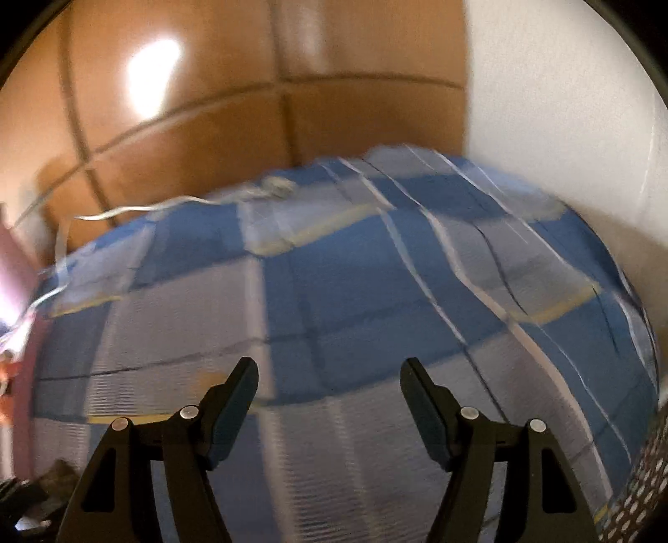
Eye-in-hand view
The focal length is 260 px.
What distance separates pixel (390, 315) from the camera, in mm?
182 mm.
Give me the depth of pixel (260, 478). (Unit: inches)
4.2 in.
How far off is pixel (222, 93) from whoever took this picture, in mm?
293 mm.
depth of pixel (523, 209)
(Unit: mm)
281 mm.
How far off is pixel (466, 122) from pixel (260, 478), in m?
0.664 m.
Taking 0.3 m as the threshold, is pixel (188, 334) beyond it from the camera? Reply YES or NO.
NO.
